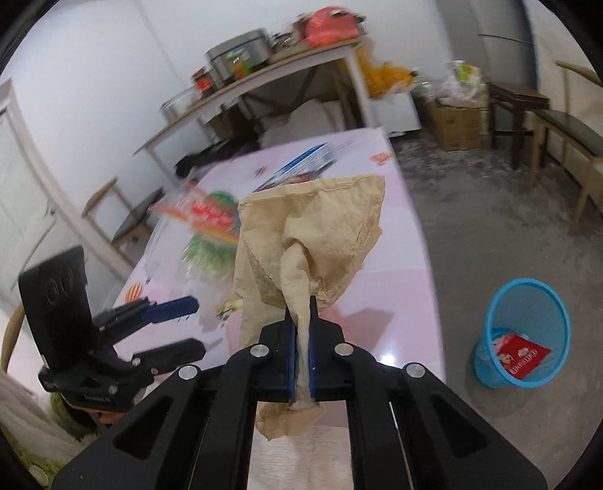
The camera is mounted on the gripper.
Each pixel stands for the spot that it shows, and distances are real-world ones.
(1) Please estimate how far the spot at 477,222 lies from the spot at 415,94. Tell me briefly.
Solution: I'd say 112.6 cm.
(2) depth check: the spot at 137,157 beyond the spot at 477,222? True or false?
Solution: True
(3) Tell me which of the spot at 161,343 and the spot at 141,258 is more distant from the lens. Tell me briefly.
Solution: The spot at 141,258 lies farther out.
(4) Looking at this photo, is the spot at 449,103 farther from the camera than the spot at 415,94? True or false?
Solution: False
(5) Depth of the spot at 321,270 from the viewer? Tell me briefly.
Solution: Looks like 11.9 cm.
